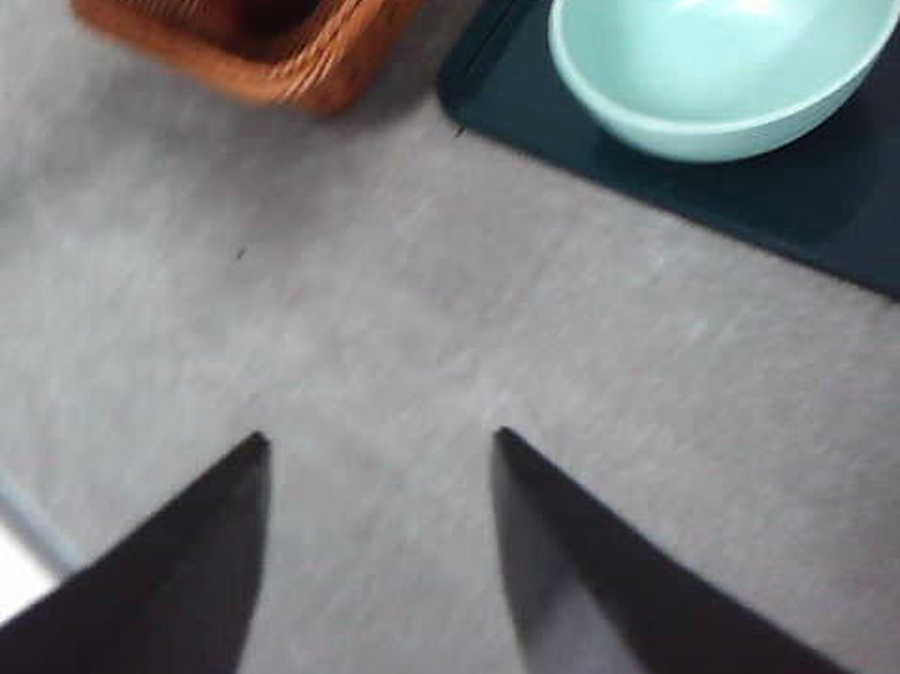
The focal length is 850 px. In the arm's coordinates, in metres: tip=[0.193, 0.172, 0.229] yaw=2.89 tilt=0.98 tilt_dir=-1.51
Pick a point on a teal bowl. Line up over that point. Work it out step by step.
Teal bowl: pixel (731, 4)
Where the gripper would land: (633, 637)
Error right in the image ≈ 0.080 m
Error up in the image ≈ 0.242 m
Image right, in the arm's axes = (cos(yaw), sin(yaw)) = (cos(2.89), sin(2.89)) = (-0.969, 0.249)
Image up, in the arm's axes = (-sin(yaw), cos(yaw)) = (-0.249, -0.969)
Move = error right × image right + error up × image up = 0.080 × (-0.969, 0.249) + 0.242 × (-0.249, -0.969) = (-0.138, -0.215) m
New position = tip + move = (0.193, 0.172) + (-0.138, -0.215) = (0.055, -0.043) m
Length of the move = √((-0.138)² + (-0.215)²) = 0.255 m
Lined up to begin with (within 0.02 m)? 0.255 ≥ 0.02, so no
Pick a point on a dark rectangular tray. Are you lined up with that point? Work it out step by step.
Dark rectangular tray: pixel (861, 200)
Where the gripper would land: (633, 637)
Error right in the image ≈ 0.105 m
Error up in the image ≈ 0.144 m
Image right, in the arm's axes = (cos(yaw), sin(yaw)) = (cos(2.89), sin(2.89)) = (-0.969, 0.249)
Image up, in the arm's axes = (-sin(yaw), cos(yaw)) = (-0.249, -0.969)
Move = error right × image right + error up × image up = 0.105 × (-0.969, 0.249) + 0.144 × (-0.249, -0.969) = (-0.138, -0.113) m
New position = tip + move = (0.193, 0.172) + (-0.138, -0.113) = (0.055, 0.059) m
Length of the move = √((-0.138)² + (-0.113)²) = 0.178 m
Lined up (within 0.02 m)? 0.178 ≥ 0.02, so no
